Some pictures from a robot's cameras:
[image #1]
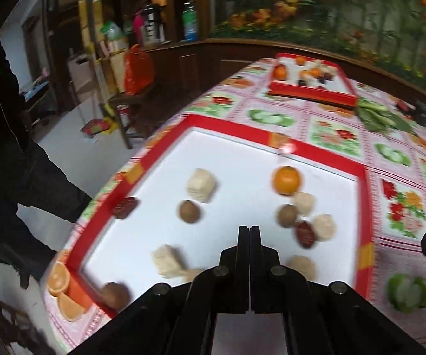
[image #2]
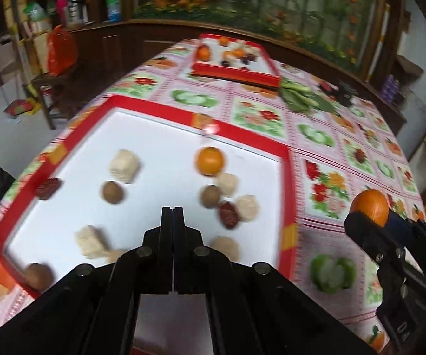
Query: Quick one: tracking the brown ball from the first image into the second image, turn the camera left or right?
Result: left
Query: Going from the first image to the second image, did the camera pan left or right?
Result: right
